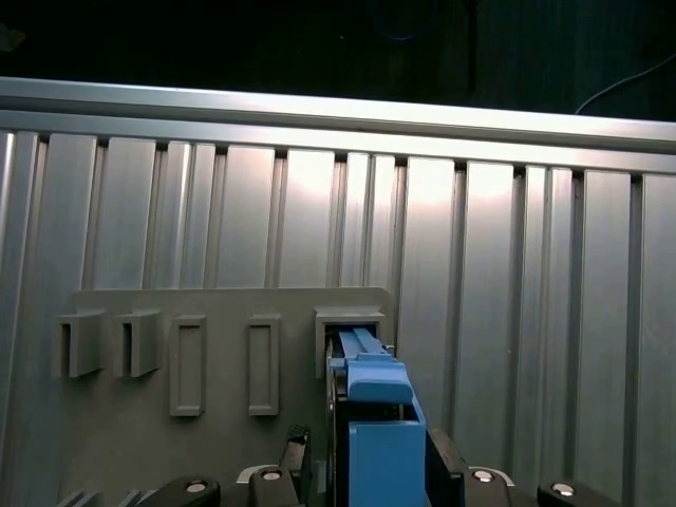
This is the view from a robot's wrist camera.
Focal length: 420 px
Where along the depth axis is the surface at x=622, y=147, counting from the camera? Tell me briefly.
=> Around 11.1 in.
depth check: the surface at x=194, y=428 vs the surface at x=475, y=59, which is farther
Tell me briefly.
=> I'd go with the surface at x=475, y=59.
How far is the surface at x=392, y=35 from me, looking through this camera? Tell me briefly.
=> Estimated at 43.3 in.
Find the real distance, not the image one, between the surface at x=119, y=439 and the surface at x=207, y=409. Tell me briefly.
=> Estimated: 2.3 in.
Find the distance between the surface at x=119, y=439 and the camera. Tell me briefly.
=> About 10.1 in from the camera.
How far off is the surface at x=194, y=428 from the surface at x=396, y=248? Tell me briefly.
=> Around 6.7 in, point to point.
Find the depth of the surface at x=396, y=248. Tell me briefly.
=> That's 10.8 in.
